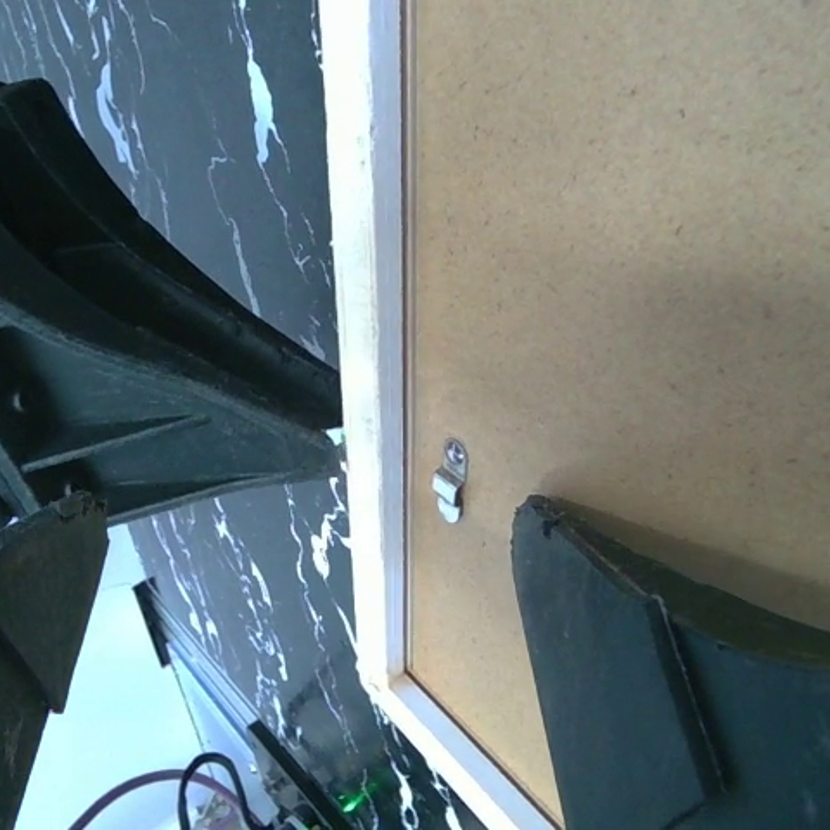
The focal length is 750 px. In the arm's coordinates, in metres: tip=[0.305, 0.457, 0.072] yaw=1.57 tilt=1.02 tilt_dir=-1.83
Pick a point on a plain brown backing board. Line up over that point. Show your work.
Plain brown backing board: pixel (740, 346)
Spot straight below the gripper: (459, 440)
Gap right in the image: about 0.050 m
Gap up in the image: about 0.049 m
Image right, in the arm's axes = (cos(yaw), sin(yaw)) = (cos(1.57), sin(1.57)) = (0.001, 1.000)
Image up, in the arm's axes = (-sin(yaw), cos(yaw)) = (-1.000, 0.001)
Move = gap right * image right + gap up * image up = 0.050 * (0.001, 1.000) + 0.049 * (-1.000, 0.001) = (-0.049, 0.050) m
New position = tip + move = (0.305, 0.457) + (-0.049, 0.050) = (0.256, 0.507) m
Distance to move = sqrt((-0.049)^2 + 0.050^2) = 0.070 m
Lined up already (within 0.02 m)? 0.070 >= 0.02, so no
